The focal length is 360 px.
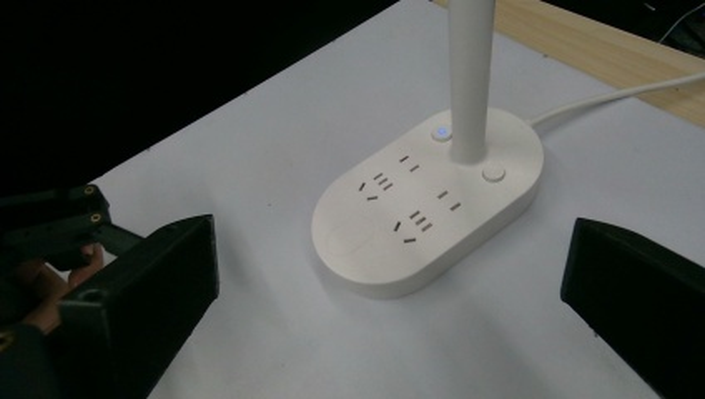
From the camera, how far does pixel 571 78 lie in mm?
321

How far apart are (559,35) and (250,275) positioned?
406 millimetres

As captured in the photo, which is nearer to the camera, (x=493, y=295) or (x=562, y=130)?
(x=493, y=295)

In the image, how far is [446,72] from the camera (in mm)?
366

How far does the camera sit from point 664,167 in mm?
253

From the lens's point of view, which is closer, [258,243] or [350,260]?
[350,260]

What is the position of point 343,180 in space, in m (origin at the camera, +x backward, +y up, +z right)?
(-0.279, 0.014, -0.007)

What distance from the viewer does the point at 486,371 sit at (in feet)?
0.689

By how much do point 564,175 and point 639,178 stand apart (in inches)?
1.84

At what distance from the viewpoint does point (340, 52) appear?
0.433 metres

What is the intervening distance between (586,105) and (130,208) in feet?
1.424

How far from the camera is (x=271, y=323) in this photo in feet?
0.855

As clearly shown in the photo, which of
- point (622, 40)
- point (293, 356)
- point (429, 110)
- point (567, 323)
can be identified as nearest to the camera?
point (567, 323)

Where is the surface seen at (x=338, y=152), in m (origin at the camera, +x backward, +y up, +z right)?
(-0.340, 0.044, -0.013)

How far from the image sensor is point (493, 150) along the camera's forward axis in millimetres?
260

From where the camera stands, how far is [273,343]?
252 millimetres

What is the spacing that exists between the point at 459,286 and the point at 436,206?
0.056 m

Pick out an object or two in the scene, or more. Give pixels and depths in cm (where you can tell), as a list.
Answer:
- white cord [616,95]
- upright pole [471,75]: 19.7 cm
